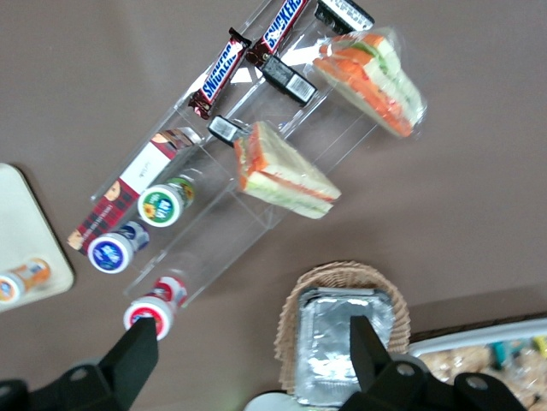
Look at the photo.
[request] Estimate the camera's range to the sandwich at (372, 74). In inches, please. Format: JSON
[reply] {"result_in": 12.4}
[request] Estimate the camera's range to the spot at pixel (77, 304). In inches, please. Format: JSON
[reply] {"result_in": 26.3}
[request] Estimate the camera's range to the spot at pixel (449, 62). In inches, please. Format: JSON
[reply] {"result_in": 20.7}
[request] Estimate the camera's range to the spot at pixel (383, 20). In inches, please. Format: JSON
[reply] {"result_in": 20.3}
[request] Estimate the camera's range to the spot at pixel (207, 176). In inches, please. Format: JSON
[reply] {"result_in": 23.0}
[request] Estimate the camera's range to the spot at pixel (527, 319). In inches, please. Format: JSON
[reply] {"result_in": 24.4}
